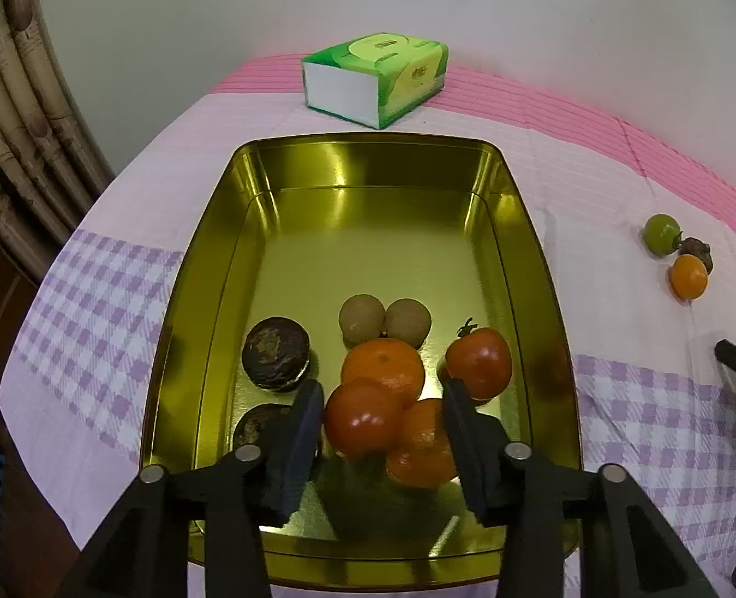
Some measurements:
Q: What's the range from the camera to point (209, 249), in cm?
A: Point (209, 249) sits about 17.3 centimetres away.
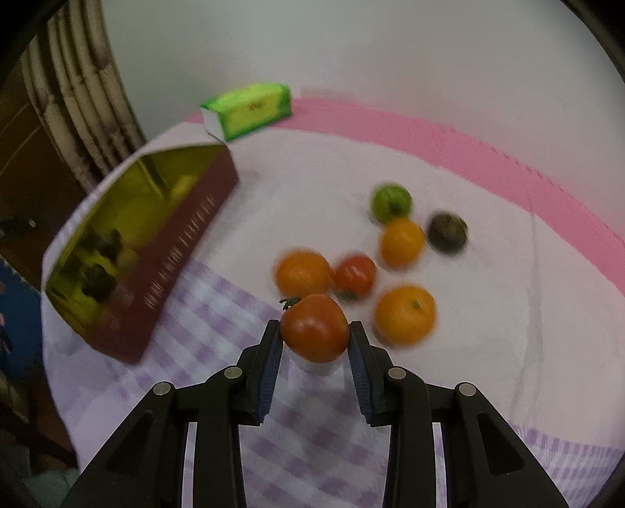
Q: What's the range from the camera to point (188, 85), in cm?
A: Point (188, 85) sits about 50.7 centimetres away.
